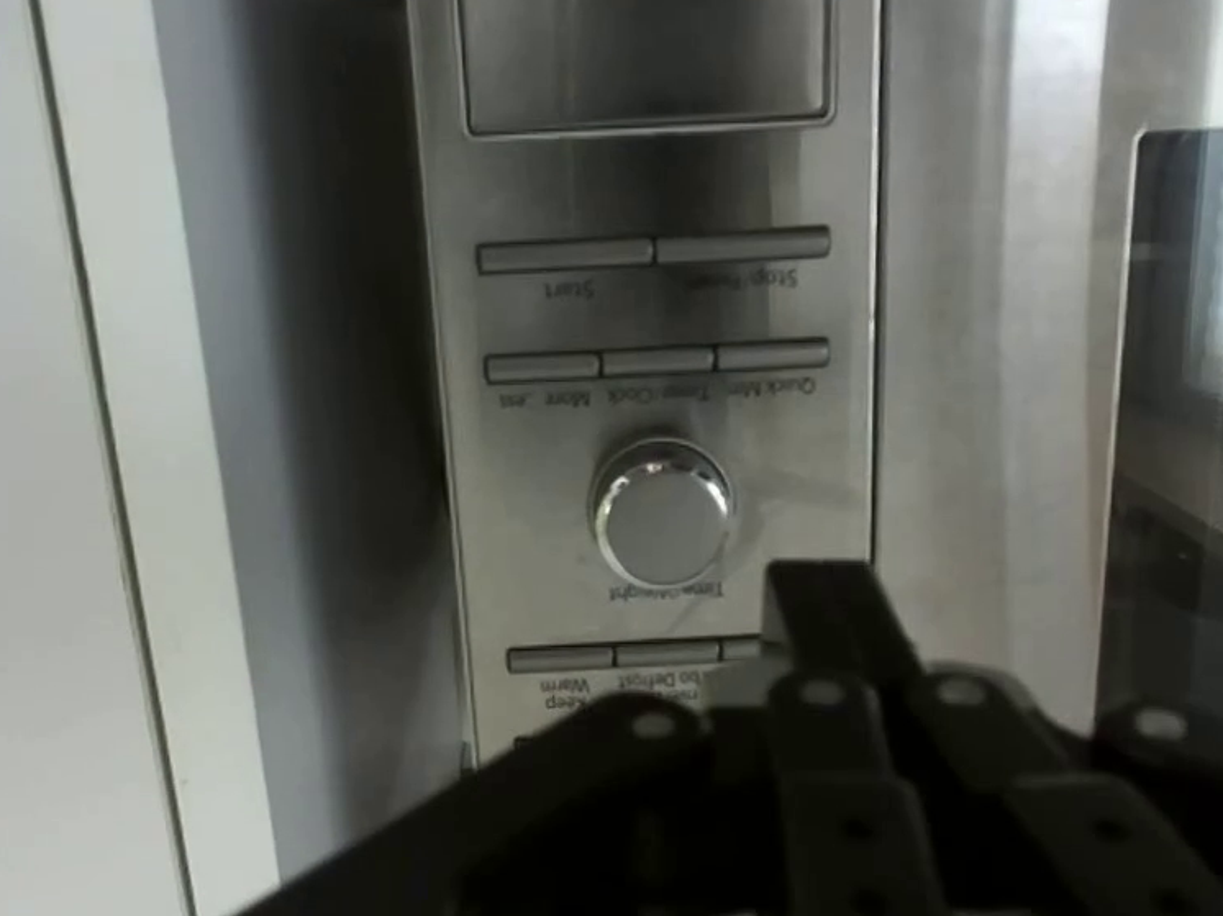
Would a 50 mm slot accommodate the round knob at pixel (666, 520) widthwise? yes
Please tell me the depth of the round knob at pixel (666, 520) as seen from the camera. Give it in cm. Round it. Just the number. 24
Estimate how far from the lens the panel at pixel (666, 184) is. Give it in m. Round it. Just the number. 0.23
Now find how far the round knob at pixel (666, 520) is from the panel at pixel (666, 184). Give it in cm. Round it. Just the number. 6
